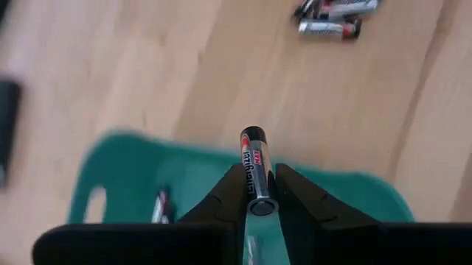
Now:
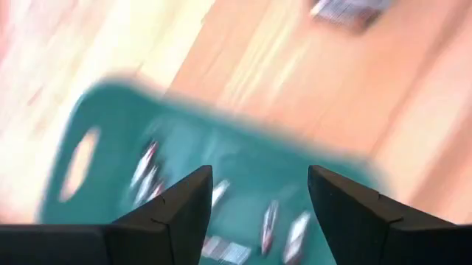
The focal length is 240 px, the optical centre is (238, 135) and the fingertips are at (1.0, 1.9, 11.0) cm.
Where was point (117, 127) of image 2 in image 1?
[127, 180]
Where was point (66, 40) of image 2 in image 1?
[83, 106]
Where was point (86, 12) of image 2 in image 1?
[98, 77]
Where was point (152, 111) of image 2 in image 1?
[158, 157]
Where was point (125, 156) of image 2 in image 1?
[139, 208]
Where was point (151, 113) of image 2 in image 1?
[158, 160]
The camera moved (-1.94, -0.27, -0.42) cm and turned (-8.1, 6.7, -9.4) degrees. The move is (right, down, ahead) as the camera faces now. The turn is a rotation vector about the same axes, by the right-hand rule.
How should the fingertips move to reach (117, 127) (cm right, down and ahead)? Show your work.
In image 1: (127, 180)
Lens distortion: small
Corrected for the turn = (127, 180) rotated by (8.1, -6.7, 9.4) degrees = (89, 125)
Shift in x = 89 - 117 = -28 px
Pixels from centre = 89 - 238 = -149 px
Depth = (focal length * move right - pixels from centre * move ahead) / shift = (240 * (-1.94) - (-149) * (-0.42)) / (-28) = (-465.6 - 62.58) / (-28) = -528.18 / (-28) = 18.9 cm
Right of the camera = (x - centre x) * depth / focal length = (117 - 238) * 18.9 / 240 = -9.5 cm
Down from the camera = (y - centre y) * depth / focal length = (127 - 135) * 18.9 / 240 = -0.6 cm
Offset = (right, down, depth) - fingertips = (-9.5, -0.6, 18.9) - (1.0, 1.9, 11.0) = (-10.5, -2.5, 7.9) cm
Is that point where the fingertips would close? no
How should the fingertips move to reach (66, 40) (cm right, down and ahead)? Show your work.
In image 1: (83, 106)
Lens distortion: small
Corrected for the turn = (83, 106) rotated by (8.1, -6.7, 9.4) degrees = (44, 35)
Shift in x = 44 - 66 = -22 px
Pixels from centre = 44 - 238 = -194 px
Depth = (focal length * move right - pixels from centre * move ahead) / shift = (240 * (-1.94) - (-194) * (-0.42)) / (-22) = (-465.6 - 81.48) / (-22) = -547.08 / (-22) = 24.9 cm
Right of the camera: about -18.1 cm
Down from the camera: about -10.1 cm
Offset = (right, down, depth) - fingertips = (-18.1, -10.1, 24.9) - (1.0, 1.9, 11.0) = (-19.1, -12.0, 13.9) cm
Is that point where the fingertips would close? no
